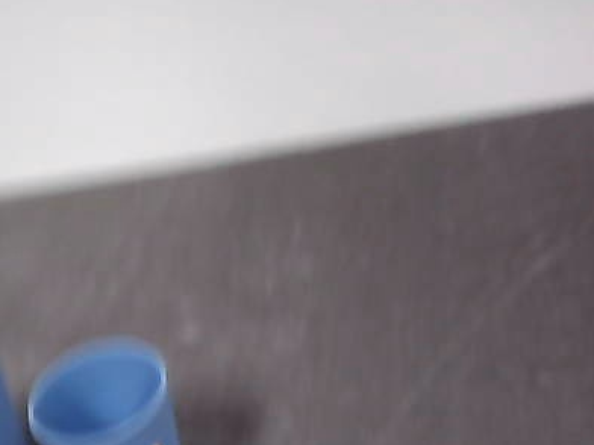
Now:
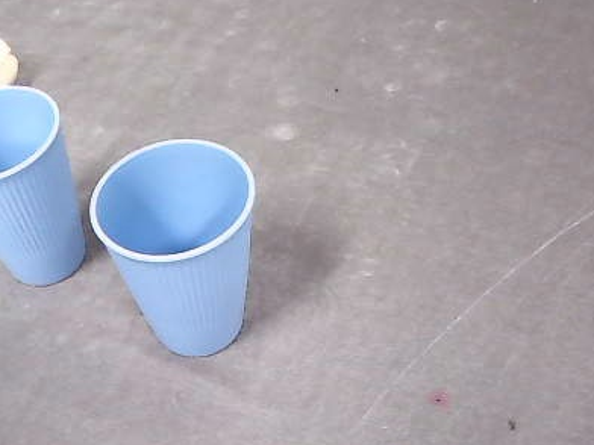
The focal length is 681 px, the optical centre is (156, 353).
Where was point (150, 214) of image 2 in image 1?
[83, 410]
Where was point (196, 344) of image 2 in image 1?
out of view
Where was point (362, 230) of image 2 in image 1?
[275, 395]
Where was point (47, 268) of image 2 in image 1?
out of view
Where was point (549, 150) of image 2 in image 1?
[408, 304]
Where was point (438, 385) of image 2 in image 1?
out of view
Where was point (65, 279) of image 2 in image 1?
out of view
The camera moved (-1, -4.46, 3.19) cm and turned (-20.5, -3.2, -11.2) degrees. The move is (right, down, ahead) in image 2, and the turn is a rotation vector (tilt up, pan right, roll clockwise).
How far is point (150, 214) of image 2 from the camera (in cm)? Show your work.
Same point in image 1: (83, 410)
Lens distortion: small
With the camera's turn undone = (83, 410) rotated by (20.5, 3.2, 11.2) degrees = (134, 151)
Parallax in y = 151 - 214 = -63 px
Pixels from centre = 151 - 353 = -202 px
Depth = (focal length * move down - pixels from centre * move ahead) / parallax = (681 * (-4.46) - (-202) * 3.19) / (-63) = (-3037.26 - (-644.38)) / (-63) = -2392.88 / (-63) = 38.0 cm
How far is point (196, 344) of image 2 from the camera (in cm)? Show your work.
Same point in image 1: out of view, so can't triangulate
Depth ~ 39.3 cm
